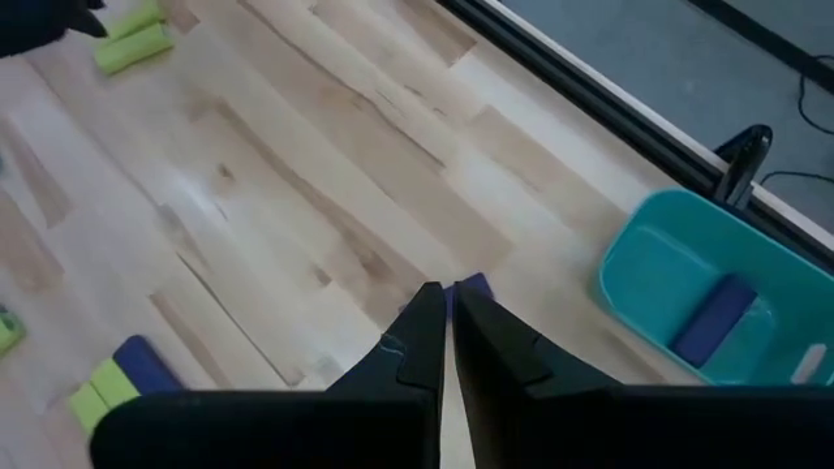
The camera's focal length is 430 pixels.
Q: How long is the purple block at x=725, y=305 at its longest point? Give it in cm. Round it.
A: About 8 centimeters.
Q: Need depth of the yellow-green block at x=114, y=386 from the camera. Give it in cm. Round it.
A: I'd estimate 35 centimeters.
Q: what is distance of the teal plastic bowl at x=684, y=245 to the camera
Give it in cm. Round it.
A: That's 35 centimeters.
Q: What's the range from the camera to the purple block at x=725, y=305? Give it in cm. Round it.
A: About 33 centimeters from the camera.
